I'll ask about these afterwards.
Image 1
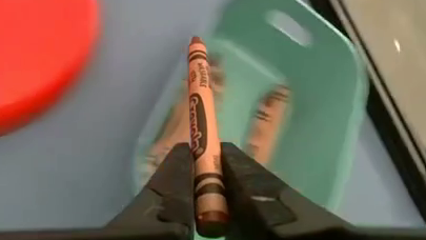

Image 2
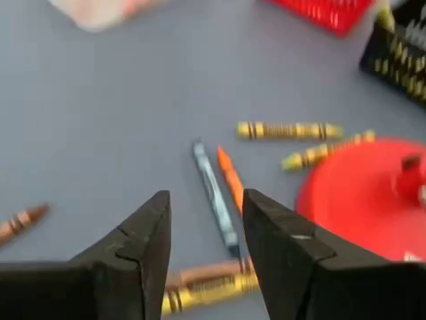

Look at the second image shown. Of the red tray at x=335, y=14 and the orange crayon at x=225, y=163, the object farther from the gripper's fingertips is the red tray.
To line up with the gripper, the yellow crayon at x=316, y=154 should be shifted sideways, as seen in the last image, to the left.
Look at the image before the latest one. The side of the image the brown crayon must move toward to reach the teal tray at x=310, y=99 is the right.
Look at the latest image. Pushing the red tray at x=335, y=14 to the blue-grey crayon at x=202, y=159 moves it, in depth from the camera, closer
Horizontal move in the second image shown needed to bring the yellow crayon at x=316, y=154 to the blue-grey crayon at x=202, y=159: left.
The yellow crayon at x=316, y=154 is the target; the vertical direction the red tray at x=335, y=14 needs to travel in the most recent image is down.
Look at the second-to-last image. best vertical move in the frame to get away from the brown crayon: down
